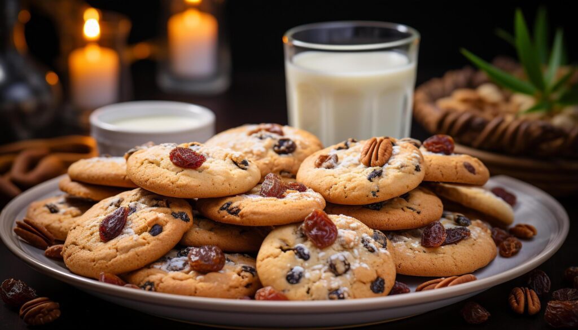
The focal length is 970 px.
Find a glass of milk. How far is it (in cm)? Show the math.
Pixel: (351, 79)
Endpoints: (287, 79), (415, 78)
Apparent span = √((415 − 287)² + (79 − 78)²) = 128 px
Real span ≈ 9.0 cm
Distance from the camera = focal length × real span / apparent span = 970 × 9.0 / 128 = 68.2 cm
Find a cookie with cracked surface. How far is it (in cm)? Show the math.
Pixel: (328, 263)
Endpoints: (257, 262), (394, 264)
Apparent span = √((394 − 257)² + (264 − 262)²) = 137 px
Real span ≈ 6.9 cm
Distance from the camera = focal length × real span / apparent span = 970 × 6.9 / 137 = 48.9 cm
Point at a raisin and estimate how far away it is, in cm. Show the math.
Pixel: (319, 229)
Endpoints: (309, 213), (331, 244)
Apparent span = √((331 − 309)² + (244 − 213)²) = 38 px
Real span ≈ 1.9 cm
Distance from the camera = focal length × real span / apparent span = 970 × 1.9 / 38 = 48.5 cm
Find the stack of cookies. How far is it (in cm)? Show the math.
Pixel: (276, 214)
Endpoints: (30, 217), (512, 214)
Apparent span = √((512 − 30)² + (217 − 214)²) = 482 px
Real span ≈ 25.7 cm
Distance from the camera = focal length × real span / apparent span = 970 × 25.7 / 482 = 51.7 cm
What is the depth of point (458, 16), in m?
0.971
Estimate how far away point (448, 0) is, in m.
0.960
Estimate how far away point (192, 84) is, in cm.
95.0
